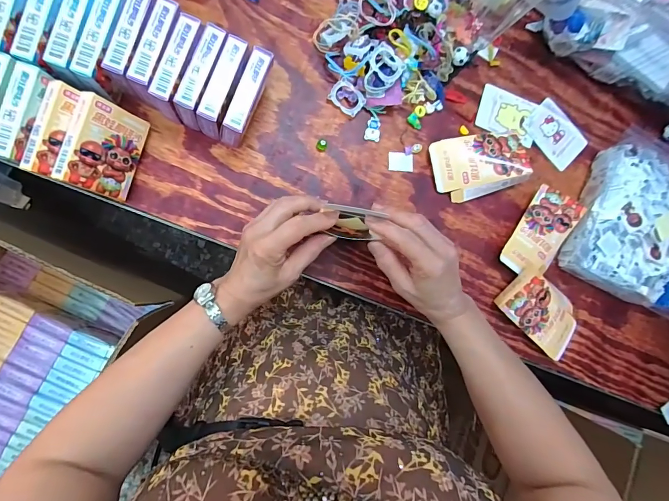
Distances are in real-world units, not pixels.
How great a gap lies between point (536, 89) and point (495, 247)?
239 mm

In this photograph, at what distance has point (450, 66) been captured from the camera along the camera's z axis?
0.492m

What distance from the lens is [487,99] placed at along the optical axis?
20.32 inches

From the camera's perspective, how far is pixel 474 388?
15.26 inches

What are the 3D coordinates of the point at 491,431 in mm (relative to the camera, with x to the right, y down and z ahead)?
(158, 182, 375)

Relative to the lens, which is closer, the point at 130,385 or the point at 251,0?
the point at 130,385

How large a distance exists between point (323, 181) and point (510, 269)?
27.2cm

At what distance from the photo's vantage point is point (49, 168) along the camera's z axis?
362 millimetres

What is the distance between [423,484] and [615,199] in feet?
1.536

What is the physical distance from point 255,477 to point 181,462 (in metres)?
0.054

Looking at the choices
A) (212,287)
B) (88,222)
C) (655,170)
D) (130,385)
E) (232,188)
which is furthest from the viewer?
(88,222)

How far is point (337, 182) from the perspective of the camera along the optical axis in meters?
0.467

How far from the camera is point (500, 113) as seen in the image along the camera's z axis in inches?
20.38

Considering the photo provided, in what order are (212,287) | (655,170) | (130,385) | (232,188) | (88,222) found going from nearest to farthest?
(130,385) → (212,287) → (232,188) → (655,170) → (88,222)

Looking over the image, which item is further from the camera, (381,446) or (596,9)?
(596,9)

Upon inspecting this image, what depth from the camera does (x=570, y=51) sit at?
0.512m

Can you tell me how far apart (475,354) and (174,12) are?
1.520 feet

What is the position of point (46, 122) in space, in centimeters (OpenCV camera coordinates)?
(-27.6, -12.3, 35.8)

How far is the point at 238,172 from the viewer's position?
0.448 metres

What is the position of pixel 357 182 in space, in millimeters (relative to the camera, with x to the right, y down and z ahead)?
(30, -87, 475)

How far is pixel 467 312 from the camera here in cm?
38.6

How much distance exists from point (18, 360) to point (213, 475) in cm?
59.6

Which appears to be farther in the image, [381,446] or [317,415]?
[317,415]
